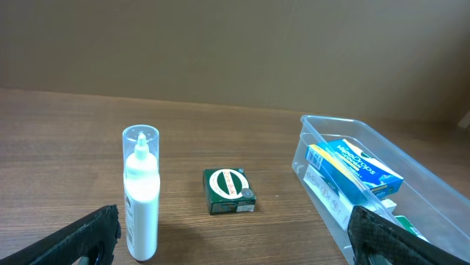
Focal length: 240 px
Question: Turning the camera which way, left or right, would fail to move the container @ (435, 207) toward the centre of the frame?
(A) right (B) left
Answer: (B)

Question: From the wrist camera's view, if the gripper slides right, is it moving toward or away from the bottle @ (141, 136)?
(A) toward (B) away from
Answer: (B)

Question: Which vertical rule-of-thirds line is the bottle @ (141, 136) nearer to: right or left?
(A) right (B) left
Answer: (B)

